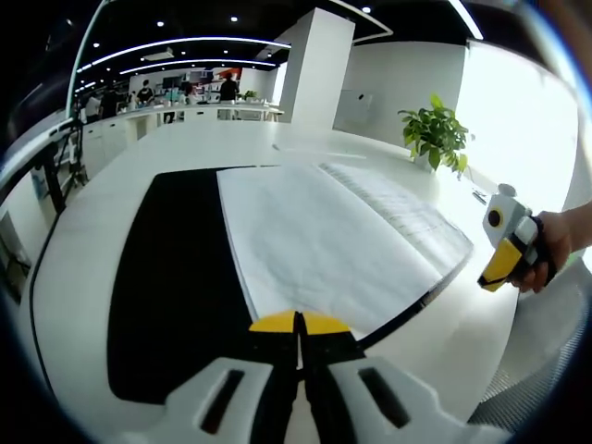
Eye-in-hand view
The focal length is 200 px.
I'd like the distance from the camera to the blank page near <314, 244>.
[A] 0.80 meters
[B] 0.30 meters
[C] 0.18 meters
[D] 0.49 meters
C
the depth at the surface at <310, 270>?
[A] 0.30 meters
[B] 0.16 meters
B
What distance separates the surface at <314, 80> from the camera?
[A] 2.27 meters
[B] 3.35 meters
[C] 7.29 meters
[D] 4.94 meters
A
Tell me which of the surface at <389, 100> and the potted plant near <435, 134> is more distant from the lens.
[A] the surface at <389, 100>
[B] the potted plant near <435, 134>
A
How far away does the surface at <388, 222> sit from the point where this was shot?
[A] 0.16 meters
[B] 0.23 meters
B
